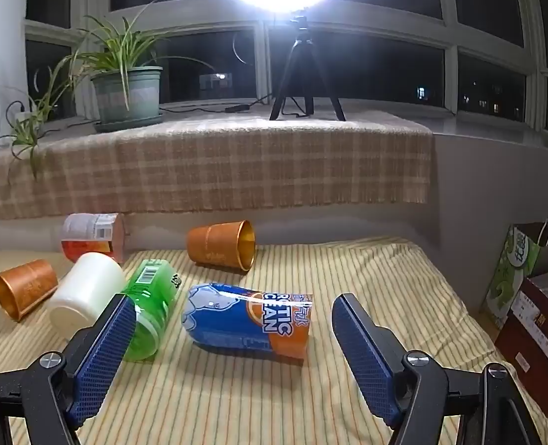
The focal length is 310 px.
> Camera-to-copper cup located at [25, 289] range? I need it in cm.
Looking through the camera, the copper cup located at [25, 289] is about 28.5 cm away.
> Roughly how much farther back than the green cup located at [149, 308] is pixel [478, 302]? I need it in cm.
Relative to the camera, pixel [478, 302] is deeper than the green cup located at [149, 308] by 39.1 cm.
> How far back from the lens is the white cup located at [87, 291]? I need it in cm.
Seen from the camera, the white cup located at [87, 291] lies at a depth of 27.4 cm.
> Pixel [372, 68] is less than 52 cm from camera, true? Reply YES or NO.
NO.
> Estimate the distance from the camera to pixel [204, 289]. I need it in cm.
Relative to the camera, pixel [204, 289] sits at a depth of 28.7 cm.
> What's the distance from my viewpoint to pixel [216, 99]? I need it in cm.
In camera coordinates, pixel [216, 99] has a depth of 114.7 cm.
